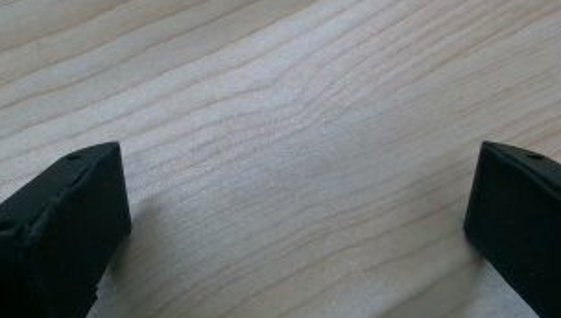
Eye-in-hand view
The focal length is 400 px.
The image puts pixel <233, 202> at a depth of 10.5 centimeters.
The camera is separated from pixel <270, 50> by 12.8 centimeters.
Out of pixel <406, 26> and pixel <30, 257>, closest to the camera is pixel <30, 257>.
In this image, pixel <157, 0> is behind pixel <464, 180> by roughly 2.5 centimeters.
The distance from the camera to pixel <545, 122> is 11.9 centimeters.
